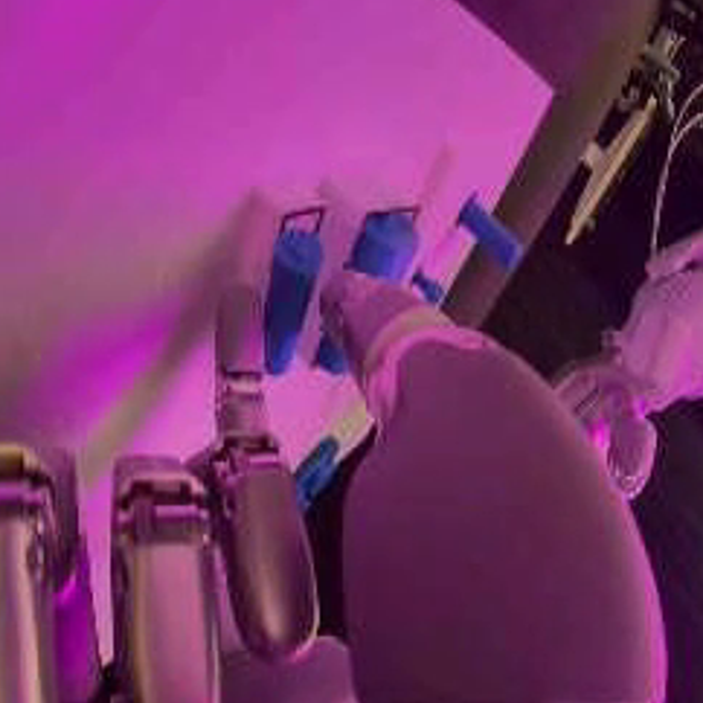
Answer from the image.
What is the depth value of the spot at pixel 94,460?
Around 115 millimetres

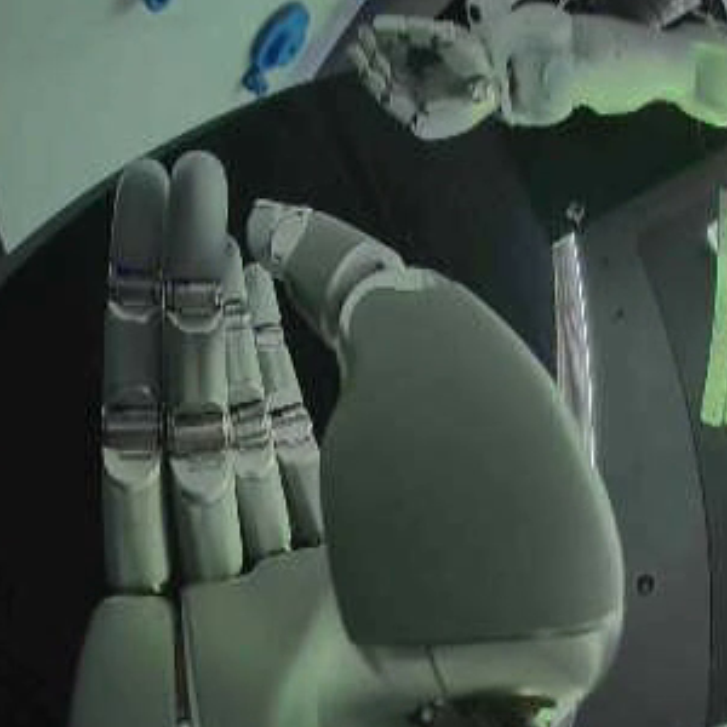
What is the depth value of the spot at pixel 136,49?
Around 112 millimetres

